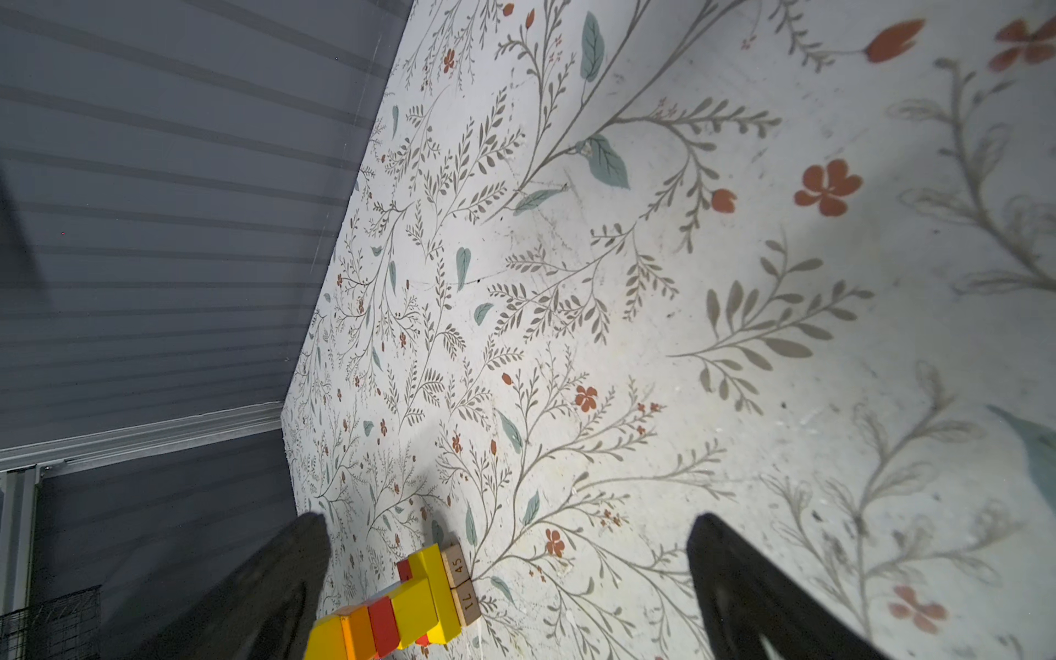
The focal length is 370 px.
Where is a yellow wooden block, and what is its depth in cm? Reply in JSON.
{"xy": [412, 599], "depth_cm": 27.0}
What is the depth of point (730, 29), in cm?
14.0
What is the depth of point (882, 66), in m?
0.111
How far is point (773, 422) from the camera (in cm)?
13.7
